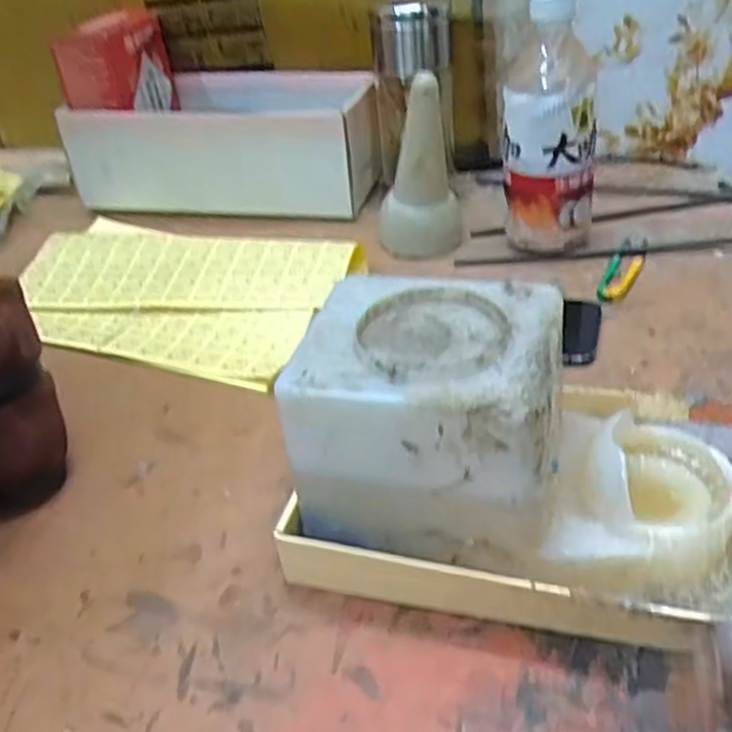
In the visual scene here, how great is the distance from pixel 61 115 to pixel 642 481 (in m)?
0.59

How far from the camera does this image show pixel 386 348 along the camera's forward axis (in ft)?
1.10

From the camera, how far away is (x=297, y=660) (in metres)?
0.34

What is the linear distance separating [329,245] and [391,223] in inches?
2.36

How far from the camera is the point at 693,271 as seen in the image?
1.875 ft

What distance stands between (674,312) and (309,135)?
0.33 m

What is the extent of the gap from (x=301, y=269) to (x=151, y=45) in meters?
0.29

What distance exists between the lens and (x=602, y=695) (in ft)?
1.03

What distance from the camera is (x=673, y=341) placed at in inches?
19.99

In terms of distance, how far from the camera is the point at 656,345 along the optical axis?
19.93 inches

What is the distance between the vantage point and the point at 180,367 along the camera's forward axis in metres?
0.53

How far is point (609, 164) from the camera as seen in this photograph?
70.6 cm

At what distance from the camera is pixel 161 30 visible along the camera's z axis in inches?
28.01

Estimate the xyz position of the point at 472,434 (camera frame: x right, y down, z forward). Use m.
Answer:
(0.042, 0.027, 0.298)

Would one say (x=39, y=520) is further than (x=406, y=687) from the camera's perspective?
Yes

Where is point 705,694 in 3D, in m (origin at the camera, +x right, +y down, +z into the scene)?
(0.140, 0.135, 0.308)

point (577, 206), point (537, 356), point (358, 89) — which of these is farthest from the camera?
point (358, 89)

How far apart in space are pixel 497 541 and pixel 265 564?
125mm

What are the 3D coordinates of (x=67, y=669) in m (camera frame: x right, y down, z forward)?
(-0.139, 0.142, 0.350)

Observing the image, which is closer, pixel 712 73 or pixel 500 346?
pixel 500 346

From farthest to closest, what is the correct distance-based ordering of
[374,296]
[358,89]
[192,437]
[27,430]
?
[358,89]
[192,437]
[27,430]
[374,296]

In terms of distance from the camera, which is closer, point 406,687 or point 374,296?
point 406,687

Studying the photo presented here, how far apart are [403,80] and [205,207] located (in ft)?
0.73
